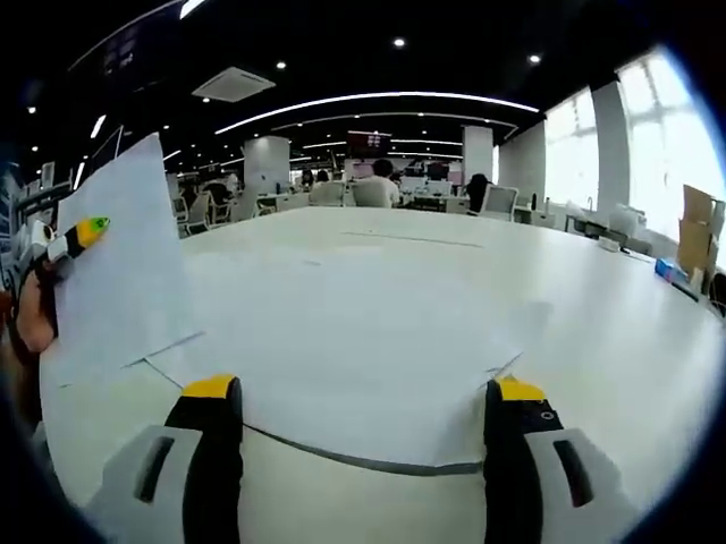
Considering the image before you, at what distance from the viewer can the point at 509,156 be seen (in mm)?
4824

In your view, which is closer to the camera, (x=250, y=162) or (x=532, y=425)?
(x=532, y=425)

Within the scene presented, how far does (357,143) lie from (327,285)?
9.894 feet

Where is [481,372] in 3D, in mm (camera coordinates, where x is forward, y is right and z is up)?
(126, 73, -60)

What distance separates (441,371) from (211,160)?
22.681ft

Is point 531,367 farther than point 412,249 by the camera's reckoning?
No

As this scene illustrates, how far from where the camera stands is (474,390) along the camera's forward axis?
0.11m

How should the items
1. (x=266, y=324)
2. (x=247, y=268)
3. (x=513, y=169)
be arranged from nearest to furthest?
(x=266, y=324)
(x=247, y=268)
(x=513, y=169)

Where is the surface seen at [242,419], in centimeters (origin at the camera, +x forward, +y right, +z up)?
(9.0, -5.9, -7.0)

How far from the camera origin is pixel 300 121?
4.78 metres

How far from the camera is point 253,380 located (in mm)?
121

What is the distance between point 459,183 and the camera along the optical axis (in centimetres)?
516.3

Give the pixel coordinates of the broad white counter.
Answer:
[614,307]

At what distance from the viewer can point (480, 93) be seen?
2.78m

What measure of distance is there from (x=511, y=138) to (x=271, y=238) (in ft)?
21.95

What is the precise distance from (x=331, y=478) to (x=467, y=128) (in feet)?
20.10

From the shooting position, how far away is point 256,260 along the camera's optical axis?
34.1 centimetres

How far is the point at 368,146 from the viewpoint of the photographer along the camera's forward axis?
2.80 metres
